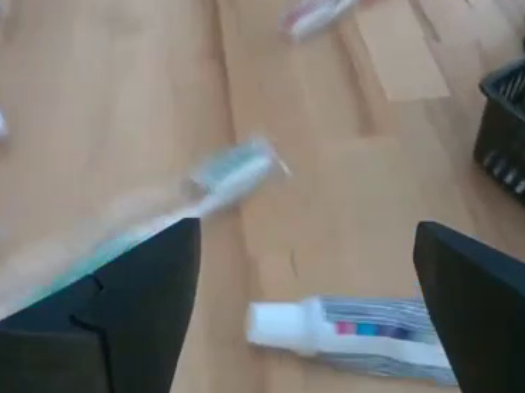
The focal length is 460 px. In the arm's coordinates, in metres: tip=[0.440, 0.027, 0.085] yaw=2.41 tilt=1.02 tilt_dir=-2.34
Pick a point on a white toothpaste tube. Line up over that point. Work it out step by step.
White toothpaste tube: pixel (348, 324)
Going straight down, the gripper lands at: (290, 338)
Gap right in the picture ≈ 0.021 m
Gap up in the picture ≈ 0.005 m
Picture right, in the arm's axes = (cos(yaw), sin(yaw)) = (cos(2.41), sin(2.41)) = (-0.744, 0.668)
Picture up, in the arm's axes = (-sin(yaw), cos(yaw)) = (-0.668, -0.744)
Move = gap right * picture right + gap up * picture up = 0.021 * (-0.744, 0.668) + 0.005 * (-0.668, -0.744) = (-0.019, 0.010) m
Target = tip + move = (0.440, 0.027) + (-0.019, 0.010) = (0.421, 0.037) m
Length of the move = sqrt((-0.019)^2 + 0.010^2) = 0.021 m
Lined up before moving (within 0.02 m)? 0.021 >= 0.02, so no
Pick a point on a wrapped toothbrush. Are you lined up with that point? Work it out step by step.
Wrapped toothbrush: pixel (228, 173)
Going straight down, the gripper lands at: (290, 338)
Gap right in the picture ≈ -0.028 m
Gap up in the picture ≈ 0.076 m
Picture right, in the arm's axes = (cos(yaw), sin(yaw)) = (cos(2.41), sin(2.41)) = (-0.744, 0.668)
Picture up, in the arm's axes = (-sin(yaw), cos(yaw)) = (-0.668, -0.744)
Move = gap right * picture right + gap up * picture up = -0.028 * (-0.744, 0.668) + 0.076 * (-0.668, -0.744) = (-0.030, -0.075) m
Target = tip + move = (0.440, 0.027) + (-0.030, -0.075) = (0.410, -0.048) m
Length of the move = sqrt((-0.030)^2 + (-0.075)^2) = 0.081 m
Lined up (within 0.02 m)? 0.081 >= 0.02, so no
